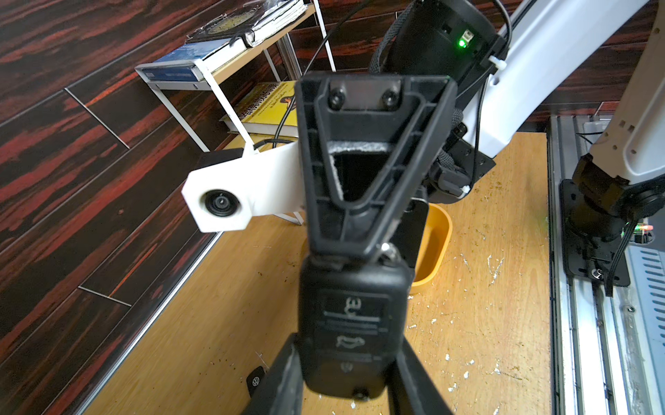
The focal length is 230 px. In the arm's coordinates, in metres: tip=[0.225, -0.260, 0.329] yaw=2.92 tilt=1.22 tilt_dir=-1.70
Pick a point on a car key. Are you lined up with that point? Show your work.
Car key: pixel (350, 330)
Spot straight below the gripper: (341, 341)
Gap right in the image ≈ 0.010 m
Gap up in the image ≈ -0.004 m
Image right, in the arm's axes = (cos(yaw), sin(yaw)) = (cos(2.92), sin(2.92)) = (-0.976, 0.220)
Image up, in the arm's axes = (-sin(yaw), cos(yaw)) = (-0.220, -0.976)
Move = gap right × image right + gap up × image up = 0.010 × (-0.976, 0.220) + (-0.004) × (-0.220, -0.976) = (-0.009, 0.006) m
New position = tip + move = (0.225, -0.260) + (-0.009, 0.006) = (0.216, -0.254) m
Distance to move = √((-0.009)² + 0.006²) = 0.011 m
Lined up (within 0.02 m)? 0.011 < 0.02, so yes
